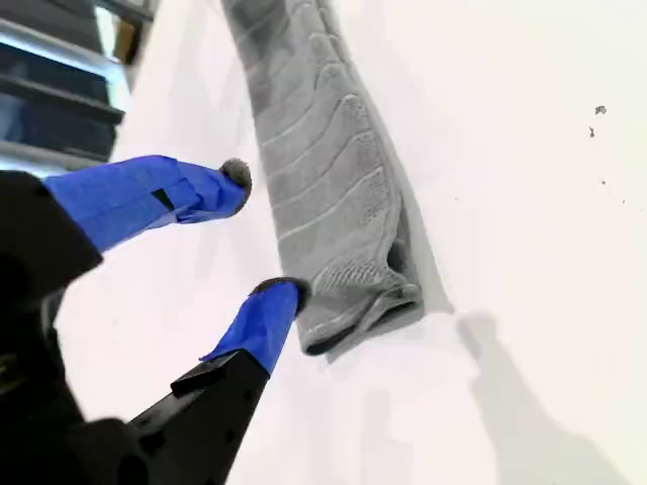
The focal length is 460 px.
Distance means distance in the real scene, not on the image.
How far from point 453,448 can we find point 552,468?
0.042 metres

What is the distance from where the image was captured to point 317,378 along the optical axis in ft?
0.859

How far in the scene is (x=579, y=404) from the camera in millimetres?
164

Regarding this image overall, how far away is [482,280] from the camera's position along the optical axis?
19.9 cm

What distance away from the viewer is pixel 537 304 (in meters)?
0.180

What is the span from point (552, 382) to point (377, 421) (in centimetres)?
8.8

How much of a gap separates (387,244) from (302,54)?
0.149 meters

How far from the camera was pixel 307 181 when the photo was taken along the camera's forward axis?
0.883 feet

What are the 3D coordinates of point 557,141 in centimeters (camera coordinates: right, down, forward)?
(9.1, -3.9, 18.0)

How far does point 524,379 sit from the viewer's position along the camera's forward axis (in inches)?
7.10

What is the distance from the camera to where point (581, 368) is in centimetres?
16.6

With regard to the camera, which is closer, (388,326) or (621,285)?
(621,285)

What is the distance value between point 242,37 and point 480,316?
26.9 centimetres

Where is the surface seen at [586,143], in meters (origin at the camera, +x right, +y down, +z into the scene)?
(0.097, -0.037, 0.172)

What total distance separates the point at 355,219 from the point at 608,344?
0.400ft

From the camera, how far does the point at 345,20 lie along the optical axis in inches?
11.18

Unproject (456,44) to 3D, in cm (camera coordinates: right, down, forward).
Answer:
(6.2, -9.5, 22.2)

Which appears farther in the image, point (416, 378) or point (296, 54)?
point (296, 54)

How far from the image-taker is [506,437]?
18.1 cm

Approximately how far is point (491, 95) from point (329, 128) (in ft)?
0.302
